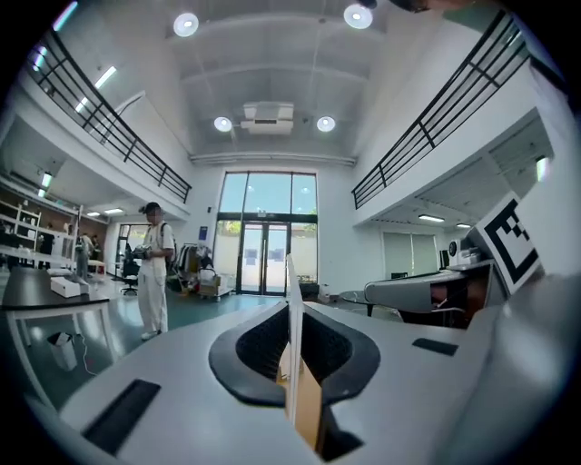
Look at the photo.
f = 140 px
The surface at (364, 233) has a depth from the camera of 3945mm.
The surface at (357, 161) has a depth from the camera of 3885mm.
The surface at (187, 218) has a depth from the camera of 3814mm.
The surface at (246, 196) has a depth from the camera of 4283mm.
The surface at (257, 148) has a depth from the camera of 4078mm.
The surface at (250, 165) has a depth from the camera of 4221mm.
